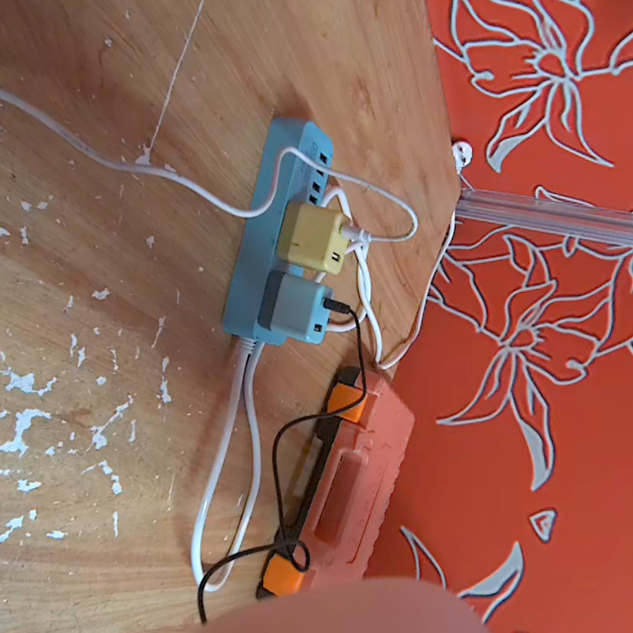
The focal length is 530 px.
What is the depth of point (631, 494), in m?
0.722
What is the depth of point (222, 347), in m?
0.416
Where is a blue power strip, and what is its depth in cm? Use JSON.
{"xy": [292, 131], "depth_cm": 39.2}
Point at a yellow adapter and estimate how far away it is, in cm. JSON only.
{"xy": [313, 243], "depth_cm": 37.6}
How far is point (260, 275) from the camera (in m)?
0.393
